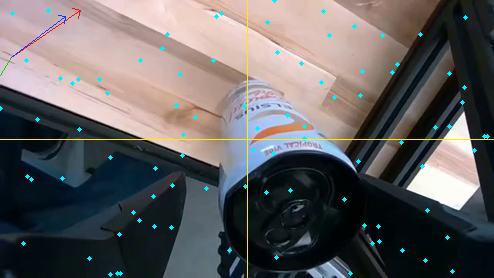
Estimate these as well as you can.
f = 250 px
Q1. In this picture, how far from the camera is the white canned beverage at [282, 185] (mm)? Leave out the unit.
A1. 97

